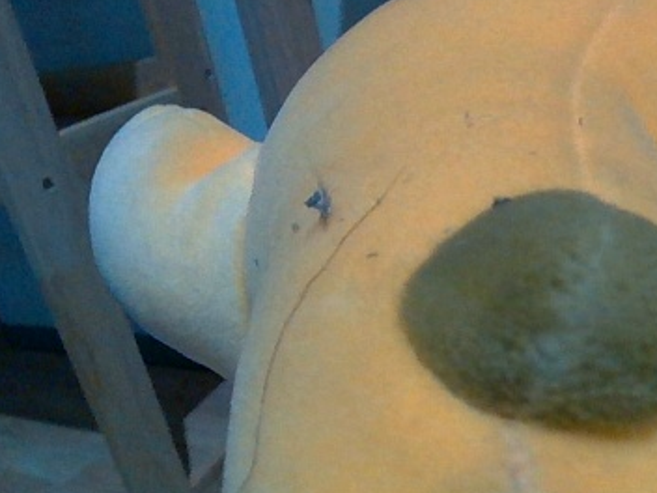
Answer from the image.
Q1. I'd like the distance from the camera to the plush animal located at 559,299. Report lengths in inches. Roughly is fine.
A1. 2

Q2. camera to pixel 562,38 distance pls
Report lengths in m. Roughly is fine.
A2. 0.09

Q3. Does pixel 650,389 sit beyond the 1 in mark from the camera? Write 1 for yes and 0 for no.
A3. 1

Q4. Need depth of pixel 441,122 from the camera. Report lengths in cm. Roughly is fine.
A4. 8

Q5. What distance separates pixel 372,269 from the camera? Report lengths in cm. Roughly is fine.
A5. 7

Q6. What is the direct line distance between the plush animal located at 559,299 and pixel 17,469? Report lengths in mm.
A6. 1045

